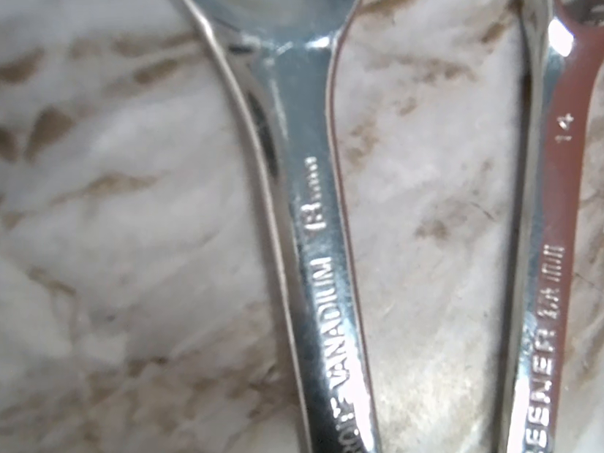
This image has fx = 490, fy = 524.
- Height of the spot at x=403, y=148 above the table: 0.0cm.
